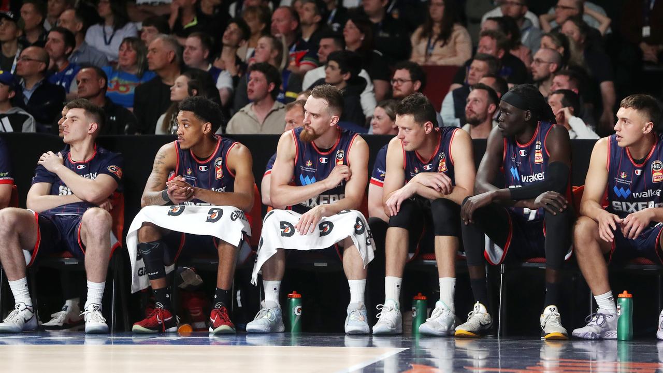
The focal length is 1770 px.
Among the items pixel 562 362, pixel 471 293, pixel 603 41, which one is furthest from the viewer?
pixel 603 41

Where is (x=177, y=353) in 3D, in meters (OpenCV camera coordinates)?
(-0.76, 0.82, 8.73)

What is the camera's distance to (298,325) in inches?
471

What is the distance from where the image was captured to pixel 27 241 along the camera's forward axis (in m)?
12.1

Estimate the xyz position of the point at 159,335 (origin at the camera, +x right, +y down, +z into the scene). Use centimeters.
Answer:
(-107, 93, 1098)

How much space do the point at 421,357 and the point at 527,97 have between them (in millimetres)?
3752

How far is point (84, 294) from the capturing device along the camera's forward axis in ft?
44.2

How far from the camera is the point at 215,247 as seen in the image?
12047 millimetres

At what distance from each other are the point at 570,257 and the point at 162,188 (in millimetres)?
2996

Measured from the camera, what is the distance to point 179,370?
7281mm

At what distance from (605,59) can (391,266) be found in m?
7.24

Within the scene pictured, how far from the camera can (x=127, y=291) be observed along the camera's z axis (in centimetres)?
1351

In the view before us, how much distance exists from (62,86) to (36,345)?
31.1 ft

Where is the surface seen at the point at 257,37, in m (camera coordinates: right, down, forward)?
(-0.86, -1.73, 20.55)

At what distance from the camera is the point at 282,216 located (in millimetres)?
11633

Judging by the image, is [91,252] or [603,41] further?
[603,41]

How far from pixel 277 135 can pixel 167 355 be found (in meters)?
5.01

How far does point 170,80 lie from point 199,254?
604 cm

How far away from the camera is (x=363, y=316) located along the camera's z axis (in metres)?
11.3

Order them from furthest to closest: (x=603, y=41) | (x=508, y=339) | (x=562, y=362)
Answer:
1. (x=603, y=41)
2. (x=508, y=339)
3. (x=562, y=362)

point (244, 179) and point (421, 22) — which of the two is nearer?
point (244, 179)

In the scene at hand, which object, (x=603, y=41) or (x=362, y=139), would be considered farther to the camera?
(x=603, y=41)

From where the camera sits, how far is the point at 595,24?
20.4 metres
